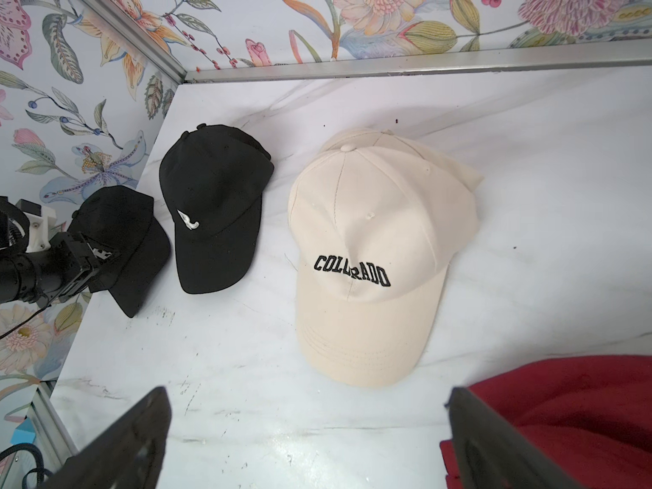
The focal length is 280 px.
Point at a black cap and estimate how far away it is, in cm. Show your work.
Position in the image: (115, 220)
Endpoints: (101, 189), (143, 302)
Span in the image = √((143 − 101)² + (302 − 189)²) = 121 px
Actual span ≈ 20.9 cm
Distance from the camera = focal length × actual span ÷ span in the image = 280 × 20.9 ÷ 121 = 48.4 cm
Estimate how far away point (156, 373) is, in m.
0.465
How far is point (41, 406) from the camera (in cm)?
60.5
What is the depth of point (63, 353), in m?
0.659
